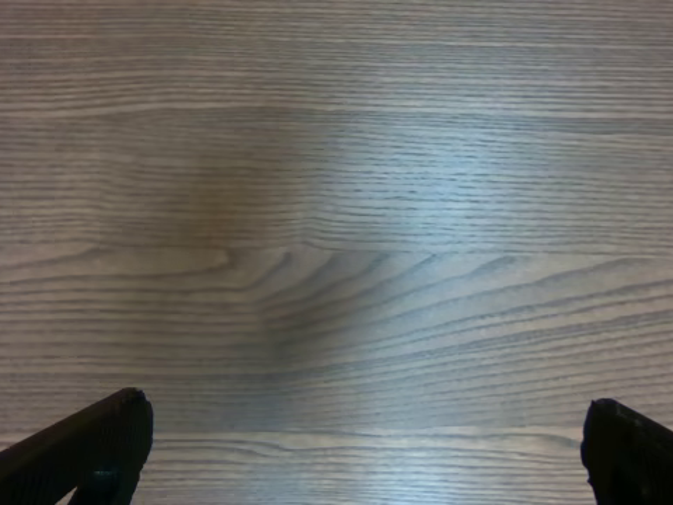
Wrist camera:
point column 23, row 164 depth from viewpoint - 294 millimetres
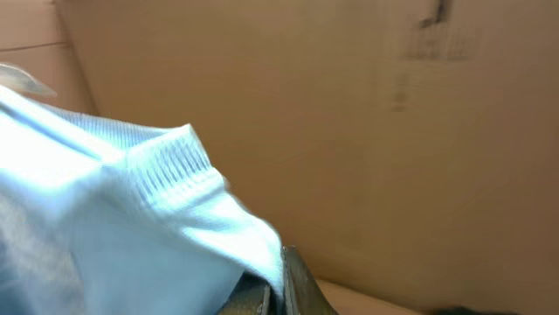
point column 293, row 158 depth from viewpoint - 690 millimetres
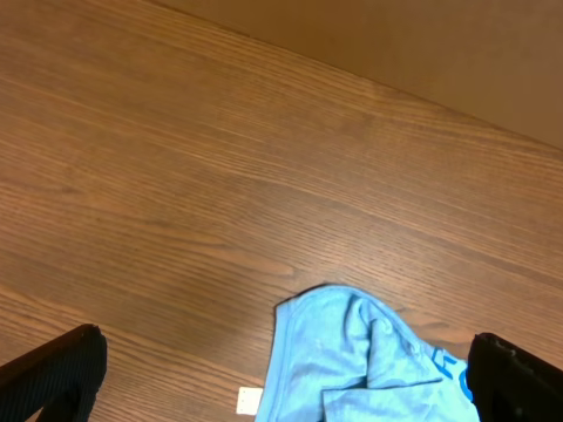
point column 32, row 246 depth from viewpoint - 414 millimetres
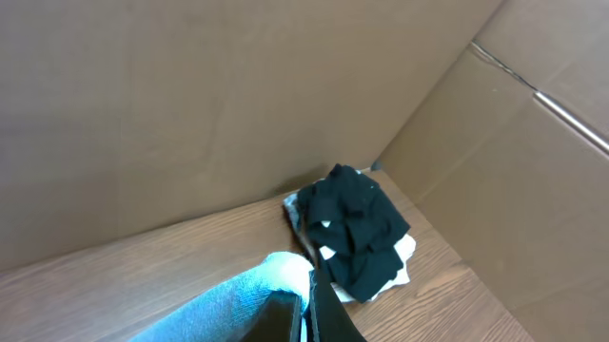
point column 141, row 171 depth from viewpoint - 468 millimetres
